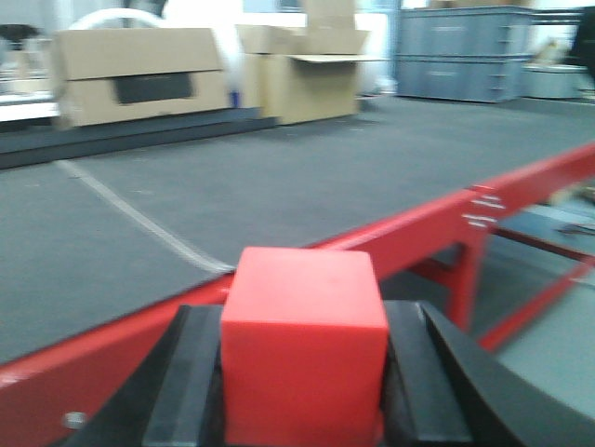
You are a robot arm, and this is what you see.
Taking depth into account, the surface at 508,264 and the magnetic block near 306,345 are 254 cm apart.
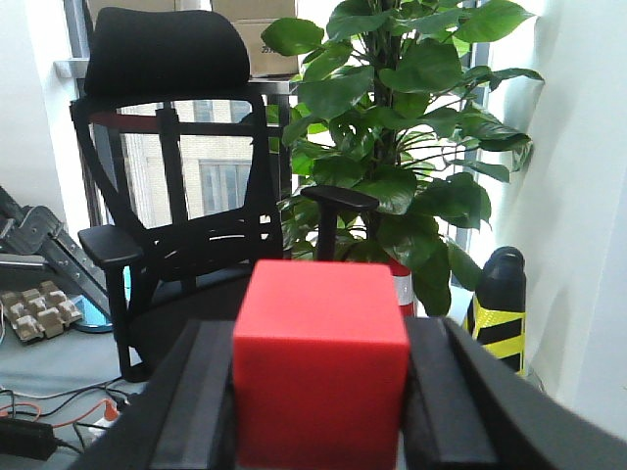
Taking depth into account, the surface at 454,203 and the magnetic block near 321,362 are 128 cm apart.
